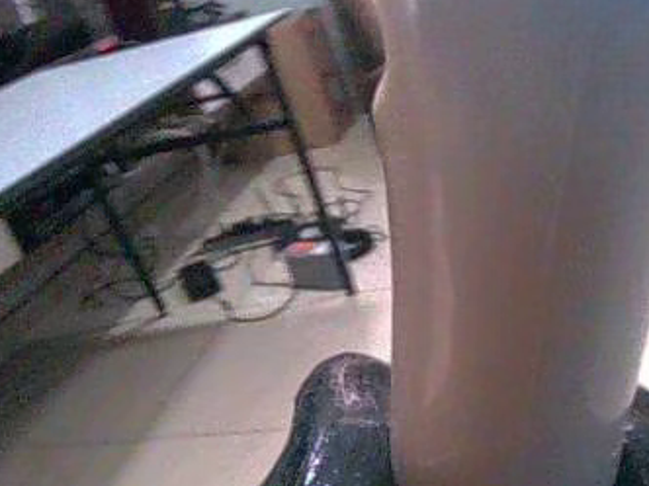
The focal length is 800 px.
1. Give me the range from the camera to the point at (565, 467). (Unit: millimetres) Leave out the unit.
60
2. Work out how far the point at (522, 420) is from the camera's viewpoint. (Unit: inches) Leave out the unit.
2.2
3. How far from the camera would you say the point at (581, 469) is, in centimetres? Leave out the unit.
6.1
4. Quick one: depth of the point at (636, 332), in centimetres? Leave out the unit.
5.8
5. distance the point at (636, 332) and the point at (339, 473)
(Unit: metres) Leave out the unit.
0.027
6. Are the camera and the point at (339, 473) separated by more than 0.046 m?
yes
